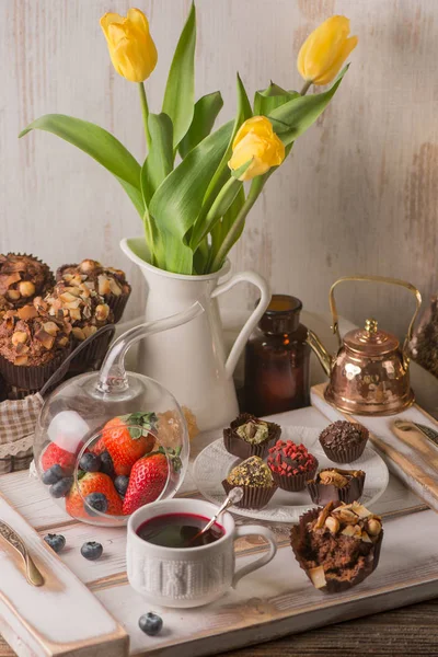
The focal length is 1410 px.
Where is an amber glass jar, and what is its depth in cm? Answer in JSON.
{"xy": [277, 360], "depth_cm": 126.1}
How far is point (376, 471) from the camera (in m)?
1.136
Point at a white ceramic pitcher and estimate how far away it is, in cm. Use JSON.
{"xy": [193, 341], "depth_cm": 120.2}
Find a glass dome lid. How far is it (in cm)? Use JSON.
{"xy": [113, 437], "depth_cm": 106.4}
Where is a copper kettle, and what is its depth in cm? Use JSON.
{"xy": [367, 361], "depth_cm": 121.7}
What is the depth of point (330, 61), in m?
1.160
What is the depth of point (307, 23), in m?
1.293
